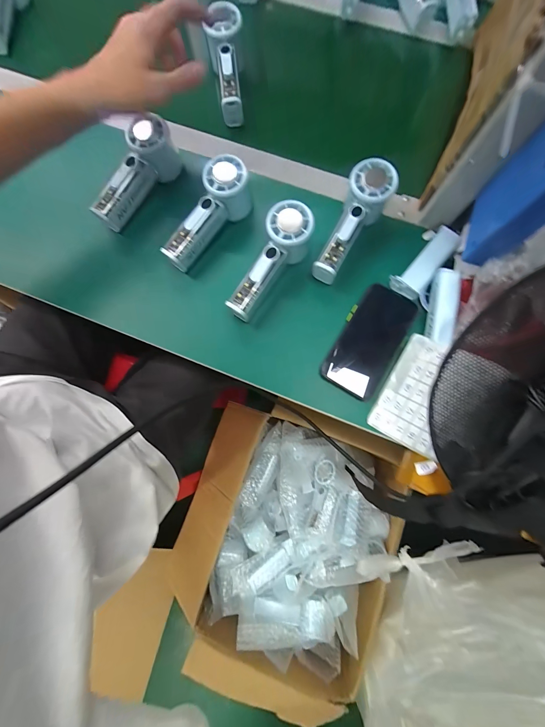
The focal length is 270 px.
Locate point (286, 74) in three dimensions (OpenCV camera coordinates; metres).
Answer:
(0.033, -0.709, 0.663)

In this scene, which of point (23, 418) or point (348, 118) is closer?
point (23, 418)

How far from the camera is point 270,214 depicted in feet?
1.075

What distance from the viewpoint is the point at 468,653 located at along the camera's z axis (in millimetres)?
361

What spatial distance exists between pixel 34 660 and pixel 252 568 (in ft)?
1.748

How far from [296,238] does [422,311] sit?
18.9 centimetres

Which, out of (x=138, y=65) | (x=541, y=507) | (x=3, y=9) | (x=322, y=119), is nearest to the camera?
(x=541, y=507)

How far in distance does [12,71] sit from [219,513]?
2.986 feet

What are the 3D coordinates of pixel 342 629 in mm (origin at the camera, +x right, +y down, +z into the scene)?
(146, 550, 560)

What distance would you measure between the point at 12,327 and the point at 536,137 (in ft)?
2.288

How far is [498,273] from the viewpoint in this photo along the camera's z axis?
27.6 centimetres

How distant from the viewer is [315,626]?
21.16 inches

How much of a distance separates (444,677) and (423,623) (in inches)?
2.10

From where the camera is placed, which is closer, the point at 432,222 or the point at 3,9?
the point at 432,222

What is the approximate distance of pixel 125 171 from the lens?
364mm

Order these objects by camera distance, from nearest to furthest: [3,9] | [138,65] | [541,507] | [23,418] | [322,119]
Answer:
[541,507] → [138,65] → [23,418] → [3,9] → [322,119]

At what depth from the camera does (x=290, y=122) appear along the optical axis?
884mm

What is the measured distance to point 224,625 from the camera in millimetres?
592

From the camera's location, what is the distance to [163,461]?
42.3 centimetres

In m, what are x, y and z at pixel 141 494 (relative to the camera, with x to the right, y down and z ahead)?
(-0.190, 0.190, 0.390)

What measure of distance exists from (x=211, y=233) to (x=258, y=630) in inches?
28.64

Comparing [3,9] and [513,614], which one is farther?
[3,9]

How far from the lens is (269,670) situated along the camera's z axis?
0.574 metres
